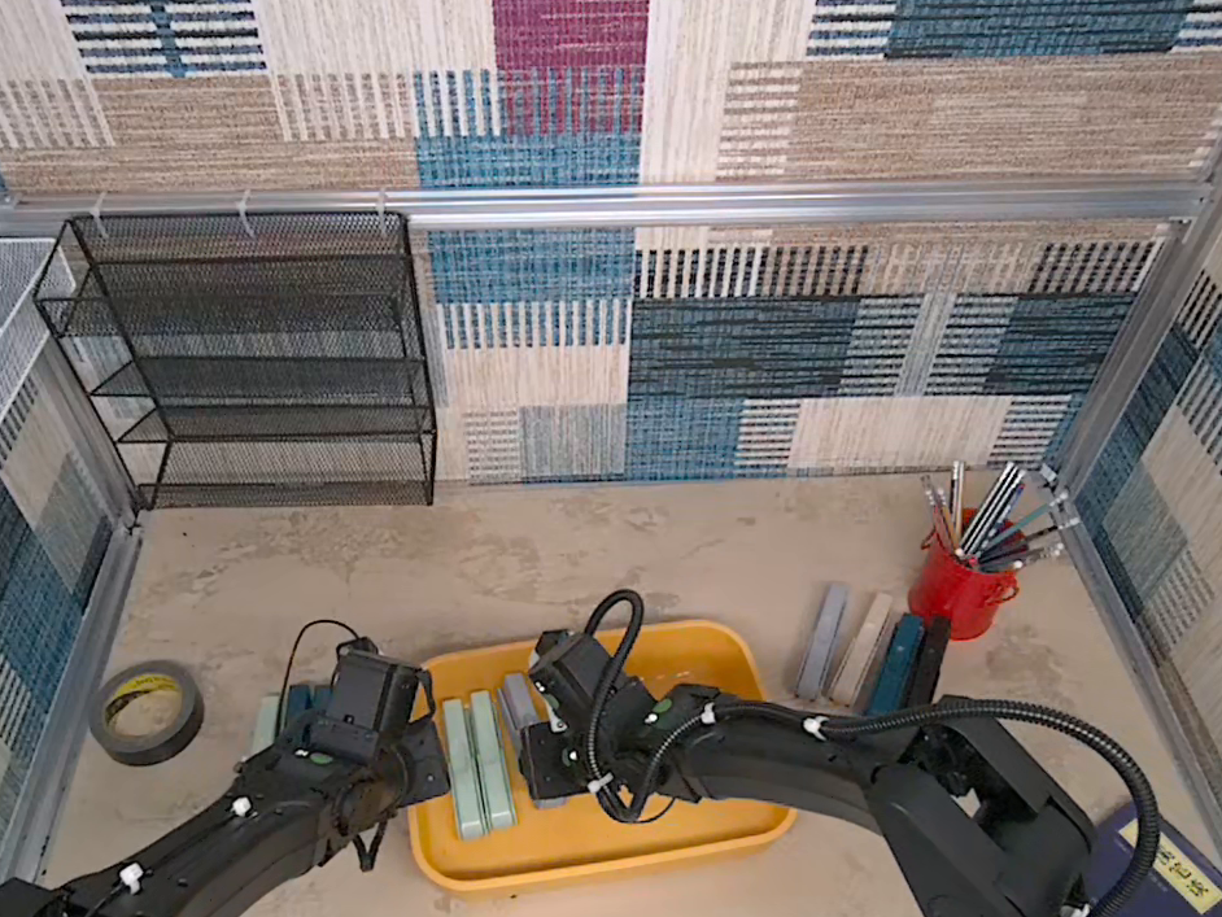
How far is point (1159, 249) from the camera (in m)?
1.027
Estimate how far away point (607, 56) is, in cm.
86.5
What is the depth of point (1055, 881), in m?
0.536
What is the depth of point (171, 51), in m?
0.851
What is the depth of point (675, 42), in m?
0.855
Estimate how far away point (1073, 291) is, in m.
1.072
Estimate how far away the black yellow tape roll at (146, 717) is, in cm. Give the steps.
True size ≈ 11.6 cm
Endpoints: (90, 717), (201, 717)
Size in the image = 201 - 90 = 111 px
Focal length ≈ 980 px
Distance = focal length · true size / size in the image = 980 · 11.6 / 111 = 102.4 cm
